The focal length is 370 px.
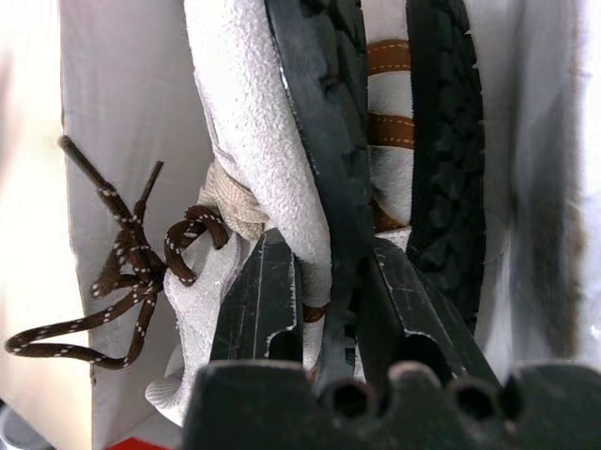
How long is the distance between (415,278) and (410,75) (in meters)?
0.059

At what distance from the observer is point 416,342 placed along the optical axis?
0.063m

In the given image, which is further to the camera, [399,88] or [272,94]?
[399,88]

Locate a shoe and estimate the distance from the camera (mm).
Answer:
[281,141], 71 mm

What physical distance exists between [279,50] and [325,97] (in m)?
0.012

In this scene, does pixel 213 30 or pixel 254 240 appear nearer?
pixel 213 30

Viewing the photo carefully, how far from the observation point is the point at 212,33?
67 millimetres

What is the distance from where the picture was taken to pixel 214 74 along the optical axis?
0.069 m

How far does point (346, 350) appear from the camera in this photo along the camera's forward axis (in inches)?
3.72

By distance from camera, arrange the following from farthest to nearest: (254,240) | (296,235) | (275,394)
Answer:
(254,240), (296,235), (275,394)

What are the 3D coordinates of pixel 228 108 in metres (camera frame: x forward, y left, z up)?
(0.070, 0.013, 0.022)

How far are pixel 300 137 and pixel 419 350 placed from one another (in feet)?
0.144

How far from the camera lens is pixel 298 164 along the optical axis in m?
0.072

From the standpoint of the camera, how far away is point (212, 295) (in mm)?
116

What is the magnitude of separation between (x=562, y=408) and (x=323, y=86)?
2.48 inches

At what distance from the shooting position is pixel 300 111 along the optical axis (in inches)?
2.71

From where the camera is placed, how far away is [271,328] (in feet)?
0.202

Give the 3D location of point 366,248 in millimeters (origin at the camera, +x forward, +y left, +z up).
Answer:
(78, -14, -5)
